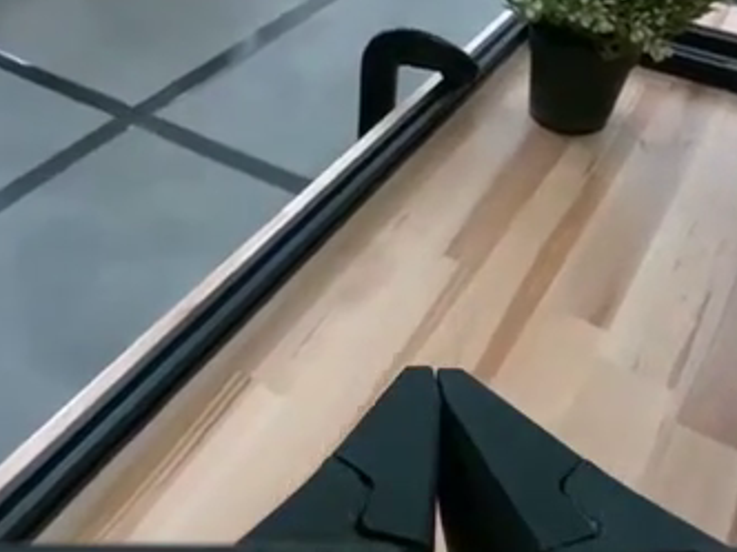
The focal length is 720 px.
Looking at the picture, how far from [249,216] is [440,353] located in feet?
4.738

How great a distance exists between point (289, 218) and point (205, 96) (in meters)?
1.861

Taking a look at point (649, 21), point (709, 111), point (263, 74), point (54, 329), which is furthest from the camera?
point (263, 74)

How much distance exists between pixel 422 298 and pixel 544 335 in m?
0.077

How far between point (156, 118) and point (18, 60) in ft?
2.017

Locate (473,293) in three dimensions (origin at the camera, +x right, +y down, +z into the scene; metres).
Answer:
(0.066, 0.011, 0.449)

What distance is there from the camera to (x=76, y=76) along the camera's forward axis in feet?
7.501

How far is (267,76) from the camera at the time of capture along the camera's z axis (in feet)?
7.524

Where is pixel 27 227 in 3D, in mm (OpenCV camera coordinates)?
(-836, -120, 1772)

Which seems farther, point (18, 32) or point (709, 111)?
point (18, 32)

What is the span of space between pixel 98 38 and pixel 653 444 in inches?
98.73

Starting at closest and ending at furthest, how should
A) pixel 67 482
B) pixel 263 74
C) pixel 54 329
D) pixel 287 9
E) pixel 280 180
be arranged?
pixel 67 482
pixel 54 329
pixel 280 180
pixel 263 74
pixel 287 9

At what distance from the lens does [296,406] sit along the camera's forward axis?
1.268 ft

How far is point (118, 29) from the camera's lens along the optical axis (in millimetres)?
2513

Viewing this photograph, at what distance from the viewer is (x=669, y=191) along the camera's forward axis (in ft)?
1.729

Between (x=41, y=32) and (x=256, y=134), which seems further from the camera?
(x=41, y=32)

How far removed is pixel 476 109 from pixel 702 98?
8.05 inches

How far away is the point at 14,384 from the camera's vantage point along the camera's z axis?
1437mm

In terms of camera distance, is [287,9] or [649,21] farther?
[287,9]

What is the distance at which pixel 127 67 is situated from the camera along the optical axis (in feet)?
7.632

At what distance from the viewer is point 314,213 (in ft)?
1.601

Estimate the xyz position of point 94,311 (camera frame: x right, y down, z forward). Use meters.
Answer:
(-0.598, 0.078, 1.576)

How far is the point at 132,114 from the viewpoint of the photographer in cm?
213.4
